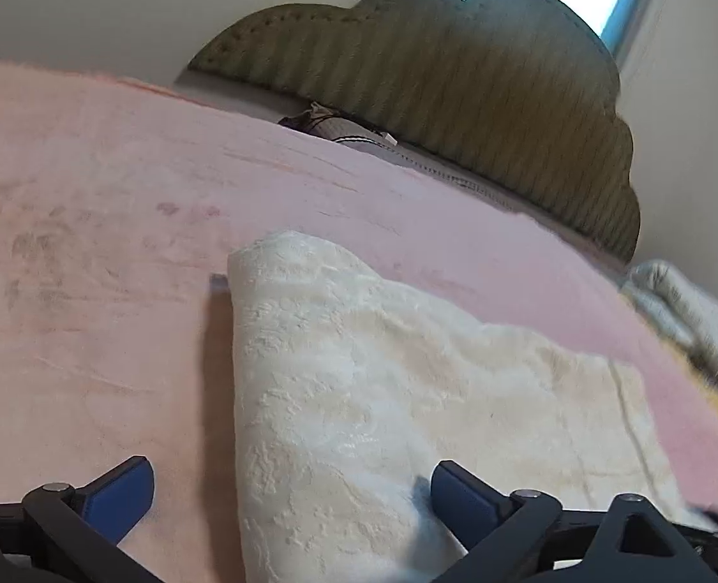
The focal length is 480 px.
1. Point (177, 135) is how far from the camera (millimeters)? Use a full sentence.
The range from the camera to point (177, 135) is 420mm.
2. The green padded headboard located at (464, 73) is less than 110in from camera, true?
yes
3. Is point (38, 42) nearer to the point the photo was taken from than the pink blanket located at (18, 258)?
no
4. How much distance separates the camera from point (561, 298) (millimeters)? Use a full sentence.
From the lens, point (561, 298) is about 553mm away.
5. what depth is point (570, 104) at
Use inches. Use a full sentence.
Point (570, 104) has a depth from the camera of 66.2in.
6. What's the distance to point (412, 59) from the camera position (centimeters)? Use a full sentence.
The camera sees point (412, 59) at a depth of 143.9cm.
